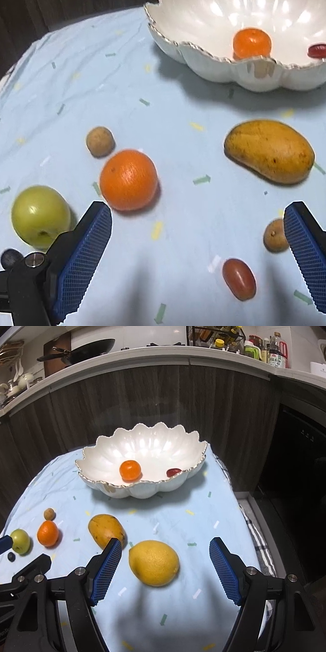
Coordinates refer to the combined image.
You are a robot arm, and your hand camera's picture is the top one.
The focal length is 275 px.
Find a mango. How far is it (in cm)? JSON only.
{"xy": [269, 150], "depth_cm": 20.4}
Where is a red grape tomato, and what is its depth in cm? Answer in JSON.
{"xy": [239, 278], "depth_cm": 15.7}
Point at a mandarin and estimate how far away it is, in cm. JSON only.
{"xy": [251, 42], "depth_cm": 29.4}
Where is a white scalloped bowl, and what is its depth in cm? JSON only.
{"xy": [183, 48], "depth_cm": 23.9}
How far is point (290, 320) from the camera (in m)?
0.142
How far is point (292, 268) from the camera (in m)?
0.168
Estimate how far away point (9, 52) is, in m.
0.602
